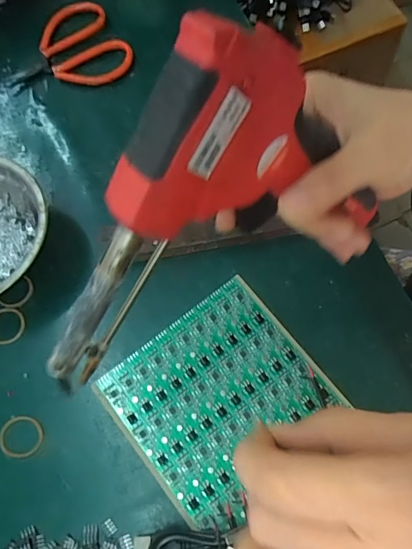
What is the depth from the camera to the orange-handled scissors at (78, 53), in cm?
38.6
